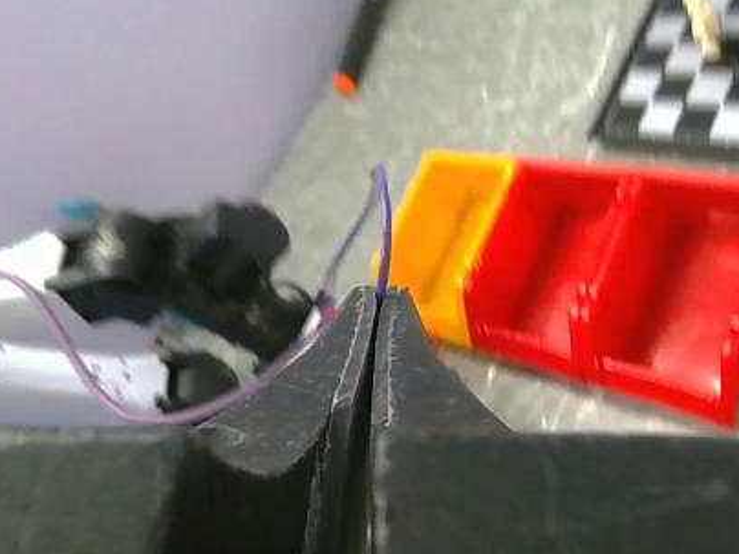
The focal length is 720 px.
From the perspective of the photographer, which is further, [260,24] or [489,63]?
[260,24]

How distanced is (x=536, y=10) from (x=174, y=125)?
0.516 metres

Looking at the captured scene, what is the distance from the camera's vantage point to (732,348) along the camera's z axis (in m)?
0.482

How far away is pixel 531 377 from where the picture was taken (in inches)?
25.89

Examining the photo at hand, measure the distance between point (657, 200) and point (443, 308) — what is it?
9.98 inches

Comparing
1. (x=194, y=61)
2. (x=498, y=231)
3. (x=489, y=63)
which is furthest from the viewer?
(x=194, y=61)

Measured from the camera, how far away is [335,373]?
0.099m

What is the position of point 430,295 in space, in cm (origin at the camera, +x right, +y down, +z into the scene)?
(6.6, 1.9, 77.7)

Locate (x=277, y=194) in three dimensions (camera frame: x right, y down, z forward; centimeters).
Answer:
(-13.4, -12.1, 105.4)

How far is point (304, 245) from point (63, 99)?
353mm

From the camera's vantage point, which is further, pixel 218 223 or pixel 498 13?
pixel 498 13

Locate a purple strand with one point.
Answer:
[386, 225]

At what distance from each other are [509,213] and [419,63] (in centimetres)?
40.4

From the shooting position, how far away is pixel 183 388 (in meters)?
0.732

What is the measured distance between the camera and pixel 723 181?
53.4 cm

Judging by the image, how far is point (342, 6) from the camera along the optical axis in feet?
3.776

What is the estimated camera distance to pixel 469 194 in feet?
2.608

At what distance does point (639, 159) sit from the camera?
0.683m
